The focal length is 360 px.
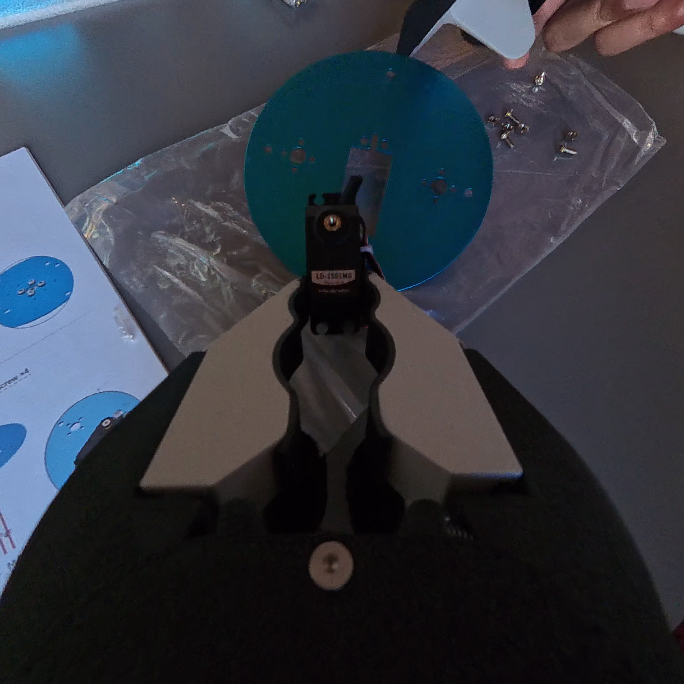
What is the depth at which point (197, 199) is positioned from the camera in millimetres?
183

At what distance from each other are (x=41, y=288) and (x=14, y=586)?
0.149m

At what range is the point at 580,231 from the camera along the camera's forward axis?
191 mm

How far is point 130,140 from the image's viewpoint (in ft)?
0.631

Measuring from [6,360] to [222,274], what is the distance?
0.095 m

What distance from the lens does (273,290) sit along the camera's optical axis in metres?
0.170

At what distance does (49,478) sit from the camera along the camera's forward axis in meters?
0.141

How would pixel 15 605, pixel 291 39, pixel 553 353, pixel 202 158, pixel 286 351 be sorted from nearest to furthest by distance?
pixel 15 605 → pixel 286 351 → pixel 553 353 → pixel 202 158 → pixel 291 39

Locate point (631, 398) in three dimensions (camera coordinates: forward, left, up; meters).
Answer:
(0.165, -0.129, -0.024)

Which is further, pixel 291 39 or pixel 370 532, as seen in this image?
pixel 291 39

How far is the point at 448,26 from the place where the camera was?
23.8 centimetres

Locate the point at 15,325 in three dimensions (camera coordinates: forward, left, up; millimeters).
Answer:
(158, 143, 8)

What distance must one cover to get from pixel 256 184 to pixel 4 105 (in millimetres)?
164

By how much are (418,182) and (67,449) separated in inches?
7.37

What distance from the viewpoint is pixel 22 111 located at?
19.4cm

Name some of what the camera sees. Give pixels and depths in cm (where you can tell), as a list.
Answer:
- small black servo motor [330, 255]: 12.5 cm
- slotted round blue metal plate [368, 166]

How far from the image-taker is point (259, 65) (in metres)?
0.216

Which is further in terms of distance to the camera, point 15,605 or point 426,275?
point 426,275
